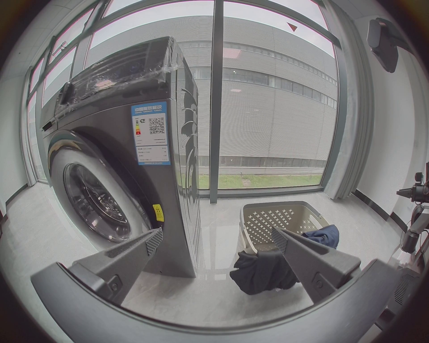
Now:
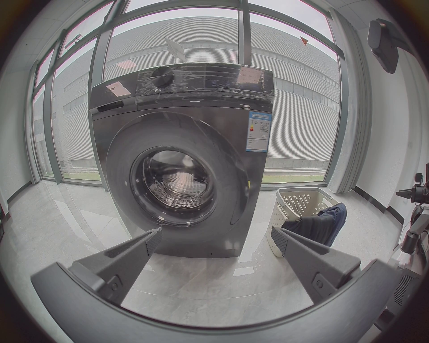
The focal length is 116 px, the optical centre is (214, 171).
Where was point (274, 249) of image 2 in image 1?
hidden
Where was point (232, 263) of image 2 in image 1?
[187, 284]
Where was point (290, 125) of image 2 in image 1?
[276, 121]
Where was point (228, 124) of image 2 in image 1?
[111, 131]
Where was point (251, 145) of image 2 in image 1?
[143, 156]
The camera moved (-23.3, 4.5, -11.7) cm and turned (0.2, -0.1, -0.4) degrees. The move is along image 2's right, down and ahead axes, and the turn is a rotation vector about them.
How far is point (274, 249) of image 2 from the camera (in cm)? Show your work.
Same point in image 1: hidden, so can't triangulate
Estimated depth ≈ 55.4 cm
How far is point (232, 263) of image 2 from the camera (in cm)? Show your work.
Same point in image 1: (187, 284)
Lens distortion: too large to triangulate
Estimated depth ≈ 52.9 cm
